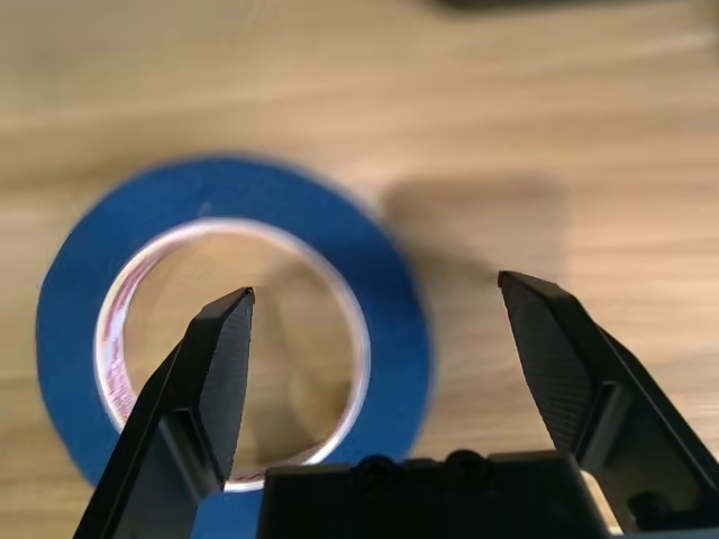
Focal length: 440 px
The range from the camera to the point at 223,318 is 10.4 cm.
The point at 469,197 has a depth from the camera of 14.1 cm.
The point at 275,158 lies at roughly 14.3 cm from the camera.
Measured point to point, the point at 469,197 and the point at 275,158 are 6.3 cm apart.
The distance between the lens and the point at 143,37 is 14.1 cm.
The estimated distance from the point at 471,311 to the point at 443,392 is 2.9 cm.
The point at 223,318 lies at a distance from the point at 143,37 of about 10.1 cm.
